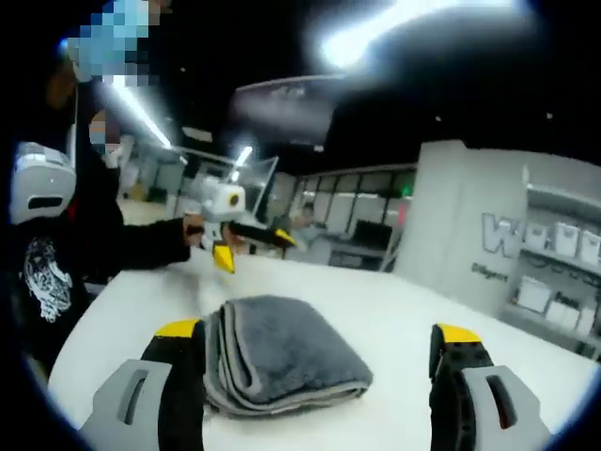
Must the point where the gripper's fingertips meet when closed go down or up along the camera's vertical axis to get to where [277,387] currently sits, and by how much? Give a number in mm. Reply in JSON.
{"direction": "down", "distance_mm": 73}

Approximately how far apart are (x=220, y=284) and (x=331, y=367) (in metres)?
0.333

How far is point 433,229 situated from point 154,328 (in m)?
2.886

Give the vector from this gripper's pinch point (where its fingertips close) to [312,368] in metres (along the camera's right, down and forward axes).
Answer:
(-0.013, 0.074, 0.034)

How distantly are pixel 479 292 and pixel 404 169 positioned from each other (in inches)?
108.88

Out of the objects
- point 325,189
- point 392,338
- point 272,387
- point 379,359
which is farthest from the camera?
point 325,189

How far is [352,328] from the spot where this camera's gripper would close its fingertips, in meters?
0.290

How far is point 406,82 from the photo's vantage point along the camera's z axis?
162.0 centimetres

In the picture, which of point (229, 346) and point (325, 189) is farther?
point (325, 189)

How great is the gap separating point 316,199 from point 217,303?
5.713 meters

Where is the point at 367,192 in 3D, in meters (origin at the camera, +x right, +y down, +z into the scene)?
(1.224, -0.992, 4.378)

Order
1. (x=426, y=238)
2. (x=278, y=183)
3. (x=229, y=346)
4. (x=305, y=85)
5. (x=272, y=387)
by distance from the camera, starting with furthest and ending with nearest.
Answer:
(x=278, y=183) > (x=426, y=238) > (x=305, y=85) > (x=229, y=346) > (x=272, y=387)

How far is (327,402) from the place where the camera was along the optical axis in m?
0.158

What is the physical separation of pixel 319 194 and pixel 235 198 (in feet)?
18.428

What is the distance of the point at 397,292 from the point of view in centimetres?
73.5

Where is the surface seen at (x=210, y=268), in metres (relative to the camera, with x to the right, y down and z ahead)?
(-0.275, 0.087, 0.474)

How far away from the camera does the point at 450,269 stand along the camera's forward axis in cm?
215.2

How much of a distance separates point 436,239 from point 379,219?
5.599 ft

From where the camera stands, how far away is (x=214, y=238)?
0.303 m

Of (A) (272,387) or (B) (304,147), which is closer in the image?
(A) (272,387)

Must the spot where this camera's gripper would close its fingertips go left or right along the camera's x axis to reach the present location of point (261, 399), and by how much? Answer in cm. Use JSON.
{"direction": "left", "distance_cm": 5.4}

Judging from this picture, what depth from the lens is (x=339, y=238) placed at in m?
2.707

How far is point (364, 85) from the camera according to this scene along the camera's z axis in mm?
1946

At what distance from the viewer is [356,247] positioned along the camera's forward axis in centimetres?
250.1

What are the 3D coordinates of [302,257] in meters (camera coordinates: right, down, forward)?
(-0.151, 0.300, 2.649)

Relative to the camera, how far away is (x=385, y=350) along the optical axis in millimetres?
304

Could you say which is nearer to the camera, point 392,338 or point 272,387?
point 272,387
